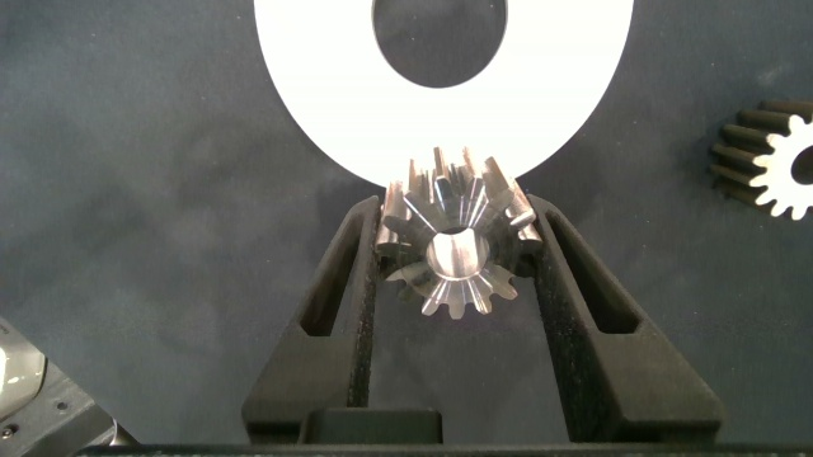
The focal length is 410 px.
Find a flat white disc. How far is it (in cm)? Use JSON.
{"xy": [305, 88], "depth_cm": 16.4}
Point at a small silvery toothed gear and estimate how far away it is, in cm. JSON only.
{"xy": [447, 254], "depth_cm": 10.7}
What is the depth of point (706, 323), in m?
0.197
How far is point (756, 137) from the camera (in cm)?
15.1
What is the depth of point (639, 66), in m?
0.158
